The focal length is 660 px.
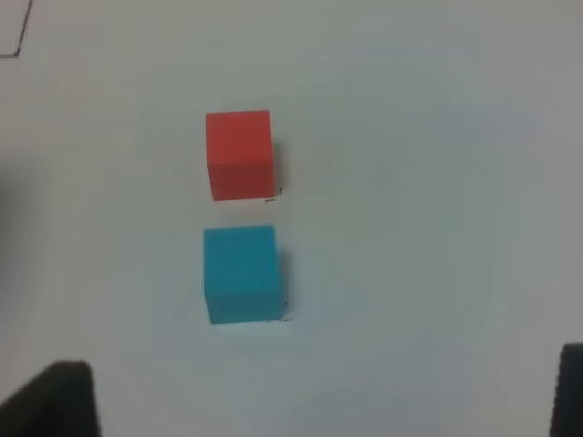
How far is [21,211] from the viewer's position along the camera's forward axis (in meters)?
0.428

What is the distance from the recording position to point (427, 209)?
42.7cm

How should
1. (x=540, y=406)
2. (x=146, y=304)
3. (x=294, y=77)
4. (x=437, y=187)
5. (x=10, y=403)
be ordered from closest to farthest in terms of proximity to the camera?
(x=10, y=403)
(x=540, y=406)
(x=146, y=304)
(x=437, y=187)
(x=294, y=77)

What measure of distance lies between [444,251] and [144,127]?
221 millimetres

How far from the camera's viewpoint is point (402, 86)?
19.22 inches

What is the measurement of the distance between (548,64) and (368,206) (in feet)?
0.624

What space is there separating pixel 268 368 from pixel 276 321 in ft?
0.095

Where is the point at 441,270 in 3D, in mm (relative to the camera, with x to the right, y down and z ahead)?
(91, 31, 402)

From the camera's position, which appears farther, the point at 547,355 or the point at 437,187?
the point at 437,187

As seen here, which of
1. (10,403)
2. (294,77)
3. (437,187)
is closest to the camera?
(10,403)

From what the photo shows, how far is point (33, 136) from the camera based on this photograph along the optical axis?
0.462m

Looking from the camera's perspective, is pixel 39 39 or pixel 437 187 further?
pixel 39 39

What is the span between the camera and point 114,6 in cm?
53.8

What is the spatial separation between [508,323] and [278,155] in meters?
0.182

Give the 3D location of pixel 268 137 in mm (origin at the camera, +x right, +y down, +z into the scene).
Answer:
(-14, -50, 408)

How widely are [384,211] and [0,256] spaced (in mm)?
239

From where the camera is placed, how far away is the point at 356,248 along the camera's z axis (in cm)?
41.2

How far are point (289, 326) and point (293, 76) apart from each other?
20.1cm

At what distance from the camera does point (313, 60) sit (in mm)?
504

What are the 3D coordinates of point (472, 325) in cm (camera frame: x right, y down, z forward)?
(10.3, 6.1, 38.1)

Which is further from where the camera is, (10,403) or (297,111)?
(297,111)

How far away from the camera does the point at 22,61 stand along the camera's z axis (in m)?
0.503

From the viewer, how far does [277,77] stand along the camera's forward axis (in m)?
0.494
